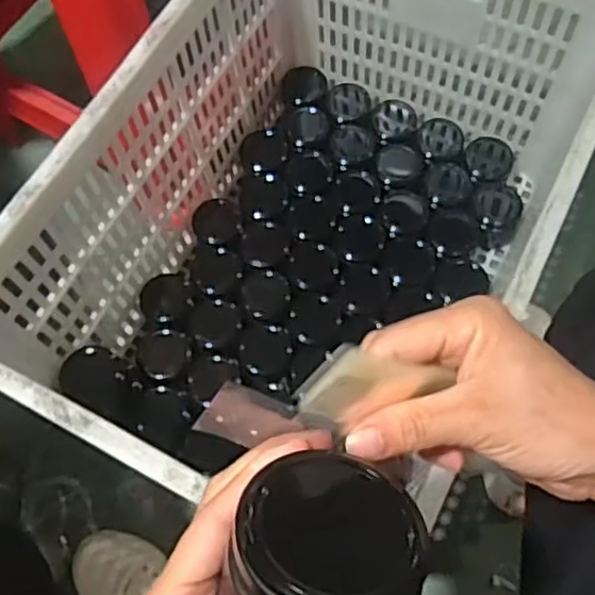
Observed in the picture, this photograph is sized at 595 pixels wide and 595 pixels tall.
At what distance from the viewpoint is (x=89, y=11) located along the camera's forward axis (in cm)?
66.0

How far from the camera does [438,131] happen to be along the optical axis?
100.2 centimetres

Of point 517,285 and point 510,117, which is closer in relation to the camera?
point 517,285

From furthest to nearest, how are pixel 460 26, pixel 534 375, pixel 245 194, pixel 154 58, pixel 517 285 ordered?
pixel 245 194 > pixel 460 26 > pixel 154 58 > pixel 517 285 > pixel 534 375

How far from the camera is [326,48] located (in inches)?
36.02

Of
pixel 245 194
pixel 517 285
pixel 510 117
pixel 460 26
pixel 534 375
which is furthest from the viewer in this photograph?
pixel 245 194

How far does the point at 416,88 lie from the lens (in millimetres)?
908

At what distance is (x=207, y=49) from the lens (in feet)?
2.45

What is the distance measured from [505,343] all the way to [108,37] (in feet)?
1.86

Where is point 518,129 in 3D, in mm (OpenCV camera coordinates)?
(285, -218, 871)

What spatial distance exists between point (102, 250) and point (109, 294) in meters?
0.07

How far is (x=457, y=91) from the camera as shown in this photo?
0.87m

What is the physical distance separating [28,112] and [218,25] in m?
0.28

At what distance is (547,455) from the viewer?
26.7 centimetres

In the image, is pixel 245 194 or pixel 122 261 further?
pixel 245 194

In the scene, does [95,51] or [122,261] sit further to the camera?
[122,261]

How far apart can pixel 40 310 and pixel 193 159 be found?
262mm

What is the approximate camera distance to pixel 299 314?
0.85m

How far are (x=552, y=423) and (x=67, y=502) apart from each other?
694 millimetres

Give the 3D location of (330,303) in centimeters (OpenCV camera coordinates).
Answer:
(4.1, 0.5, 85.3)

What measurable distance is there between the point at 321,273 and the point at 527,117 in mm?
322

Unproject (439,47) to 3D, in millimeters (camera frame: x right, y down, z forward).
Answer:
(174, -308, 822)

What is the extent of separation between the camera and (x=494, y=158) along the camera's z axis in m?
0.97
